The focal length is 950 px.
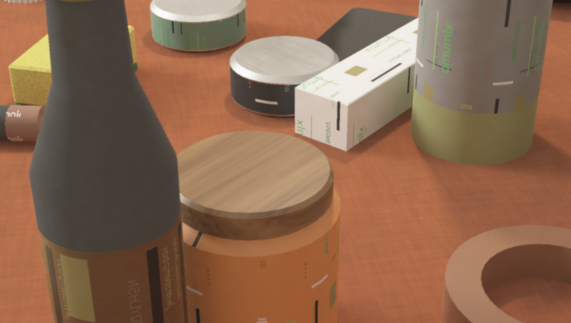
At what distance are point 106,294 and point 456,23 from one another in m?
0.33

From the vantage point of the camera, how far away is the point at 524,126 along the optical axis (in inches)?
25.93

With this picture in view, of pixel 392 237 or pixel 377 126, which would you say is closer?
pixel 392 237

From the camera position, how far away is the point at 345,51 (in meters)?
0.81

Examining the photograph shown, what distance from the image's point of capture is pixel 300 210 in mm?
426

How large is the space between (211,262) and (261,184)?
4.3 centimetres

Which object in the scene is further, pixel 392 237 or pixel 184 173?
pixel 392 237

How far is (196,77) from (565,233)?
1.159 feet

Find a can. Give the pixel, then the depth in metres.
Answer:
[198,24], 0.810 metres

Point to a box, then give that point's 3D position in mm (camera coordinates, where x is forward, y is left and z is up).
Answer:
(359, 91), at (675, -52, 49)

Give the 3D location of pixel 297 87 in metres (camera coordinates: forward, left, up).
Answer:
(0.682, -0.009, 0.053)

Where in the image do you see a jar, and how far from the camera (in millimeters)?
(259,229), 422 millimeters

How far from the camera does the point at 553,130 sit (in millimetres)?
704

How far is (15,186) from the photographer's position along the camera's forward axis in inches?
25.19

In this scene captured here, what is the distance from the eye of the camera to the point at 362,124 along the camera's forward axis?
68.3cm

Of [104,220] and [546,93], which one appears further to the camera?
[546,93]

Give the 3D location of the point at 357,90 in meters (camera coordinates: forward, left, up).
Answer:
(0.677, -0.051, 0.051)

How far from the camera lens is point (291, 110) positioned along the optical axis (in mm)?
715

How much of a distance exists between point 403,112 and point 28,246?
303 millimetres

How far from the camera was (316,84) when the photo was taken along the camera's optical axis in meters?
0.69
